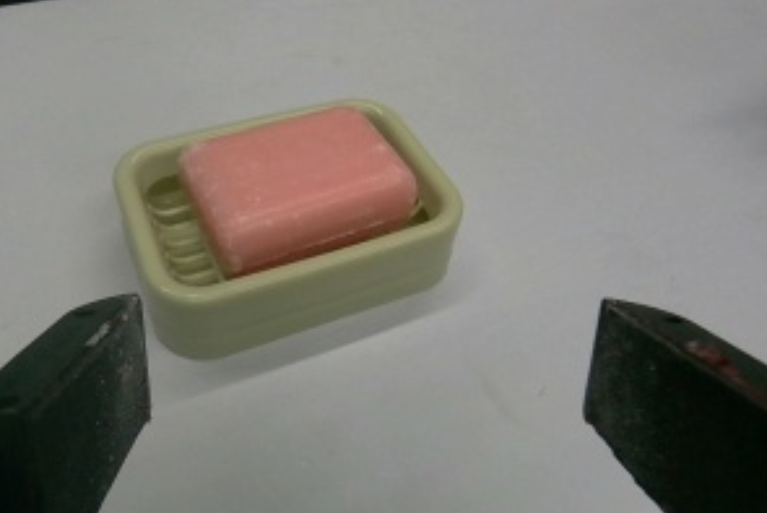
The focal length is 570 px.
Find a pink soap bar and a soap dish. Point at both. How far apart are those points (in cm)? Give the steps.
Pink soap bar: at (297, 183), depth: about 19.7 cm
Soap dish: at (217, 313), depth: about 18.7 cm
Gap in the image plane: about 5.2 cm
Depth gap = 19.7 - 18.7 = 1.0 cm
Straight-line distance = sqrt(gap in the image plane^2 + depth gap^2) = sqrt(5.2^2 + 1.0^2) = 5.3 cm
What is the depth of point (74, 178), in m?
0.255
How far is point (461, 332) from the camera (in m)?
0.219
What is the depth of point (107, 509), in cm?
17.3
